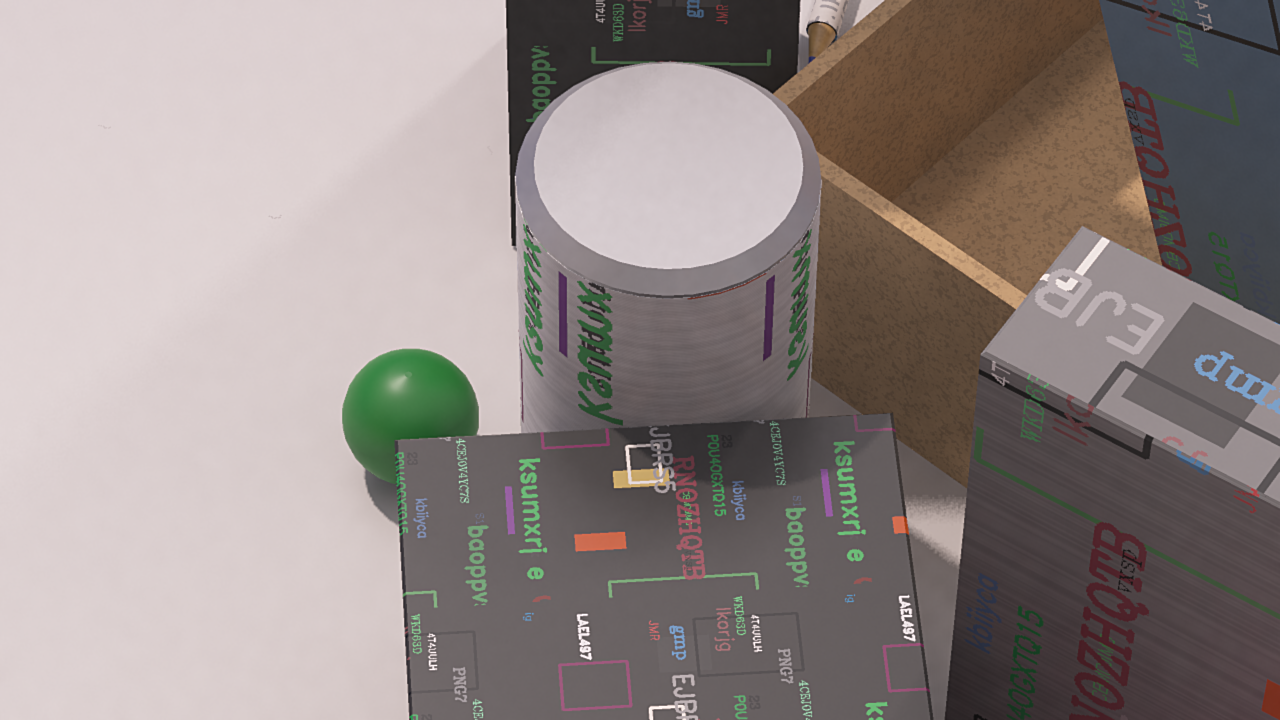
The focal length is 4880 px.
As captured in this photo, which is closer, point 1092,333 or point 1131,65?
point 1092,333

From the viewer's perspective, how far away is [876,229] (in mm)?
1108

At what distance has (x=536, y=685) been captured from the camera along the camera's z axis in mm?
1025

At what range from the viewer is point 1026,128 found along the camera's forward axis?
1.214 m

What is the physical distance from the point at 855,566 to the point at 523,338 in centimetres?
9.6

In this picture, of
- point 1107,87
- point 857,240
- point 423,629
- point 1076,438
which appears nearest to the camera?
point 1076,438

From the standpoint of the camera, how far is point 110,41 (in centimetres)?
123.4

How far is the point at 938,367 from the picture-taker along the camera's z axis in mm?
1125

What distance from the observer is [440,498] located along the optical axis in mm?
1055

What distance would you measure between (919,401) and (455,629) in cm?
15.7

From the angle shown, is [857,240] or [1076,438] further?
[857,240]

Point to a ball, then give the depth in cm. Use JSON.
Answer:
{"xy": [405, 406], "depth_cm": 112.5}

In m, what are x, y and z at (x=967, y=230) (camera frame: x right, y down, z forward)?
(0.080, -0.032, 1.194)

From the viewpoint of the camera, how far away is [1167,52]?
1077 millimetres

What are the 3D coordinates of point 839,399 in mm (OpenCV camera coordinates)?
(48, 9, 1165)

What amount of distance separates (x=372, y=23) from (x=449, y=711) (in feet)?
0.889

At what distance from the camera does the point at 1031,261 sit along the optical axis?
1188 mm

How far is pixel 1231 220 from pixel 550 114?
6.26 inches
